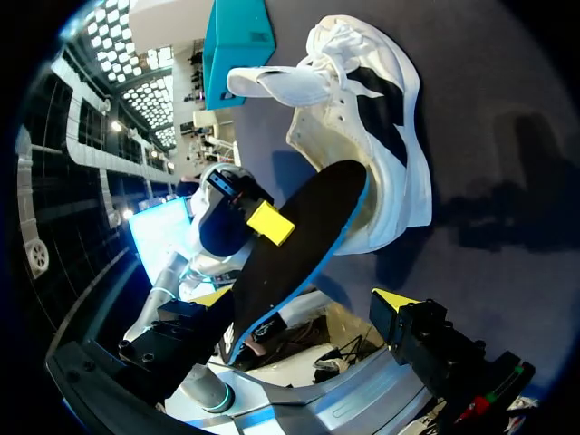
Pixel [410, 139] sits 152 millimetres from the camera.
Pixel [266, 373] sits 2218 millimetres from the camera.
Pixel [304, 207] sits 162 millimetres from the camera.
